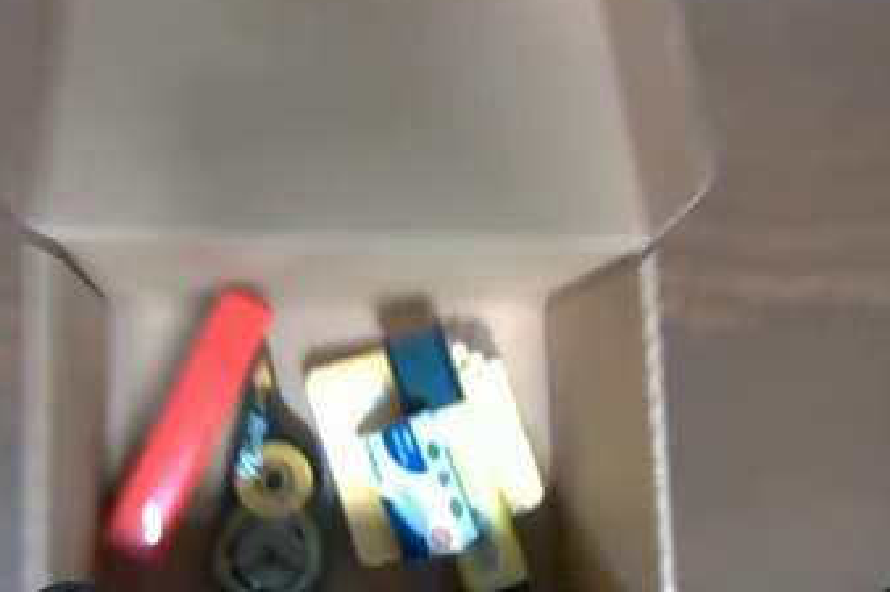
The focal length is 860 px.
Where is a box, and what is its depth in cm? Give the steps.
Pixel: (364, 119)
Opposite edges: (27, 288), (654, 288)
Apparent size = 654 - 27 = 627 px
Real size ≈ 20.1 cm
Distance from the camera = focal length · real size / apparent size = 860 · 20.1 / 627 = 27.6 cm
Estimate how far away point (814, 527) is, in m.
0.408
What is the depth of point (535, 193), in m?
0.285
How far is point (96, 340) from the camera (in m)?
0.308
